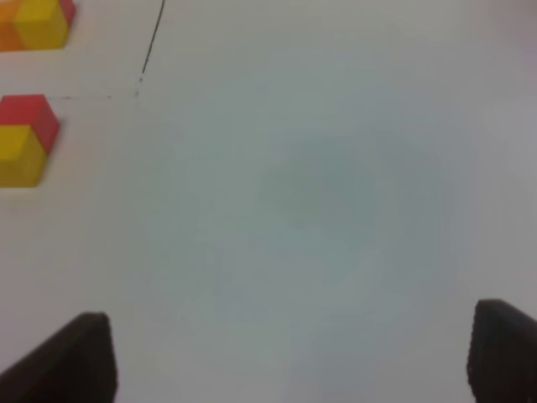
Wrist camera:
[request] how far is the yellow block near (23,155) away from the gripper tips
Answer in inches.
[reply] Looks like 16 in.
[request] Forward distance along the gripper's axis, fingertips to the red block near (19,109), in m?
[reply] 0.37 m ahead.
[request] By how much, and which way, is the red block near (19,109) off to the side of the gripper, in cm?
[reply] 23 cm to the left, more or less.
